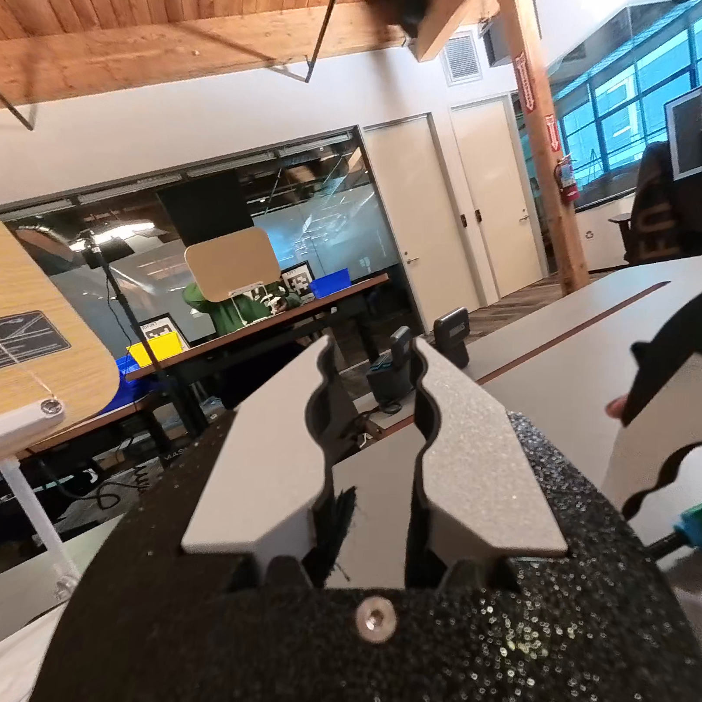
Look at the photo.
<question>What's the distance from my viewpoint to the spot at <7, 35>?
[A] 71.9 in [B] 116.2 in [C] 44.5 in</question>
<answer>B</answer>
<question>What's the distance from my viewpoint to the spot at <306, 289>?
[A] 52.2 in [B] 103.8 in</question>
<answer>B</answer>
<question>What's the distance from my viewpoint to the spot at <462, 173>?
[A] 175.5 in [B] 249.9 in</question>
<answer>A</answer>
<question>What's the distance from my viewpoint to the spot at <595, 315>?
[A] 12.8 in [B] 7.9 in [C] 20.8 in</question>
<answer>C</answer>
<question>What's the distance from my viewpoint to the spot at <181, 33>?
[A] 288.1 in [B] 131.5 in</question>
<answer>B</answer>
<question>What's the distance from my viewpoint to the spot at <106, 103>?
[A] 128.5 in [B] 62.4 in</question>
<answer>A</answer>
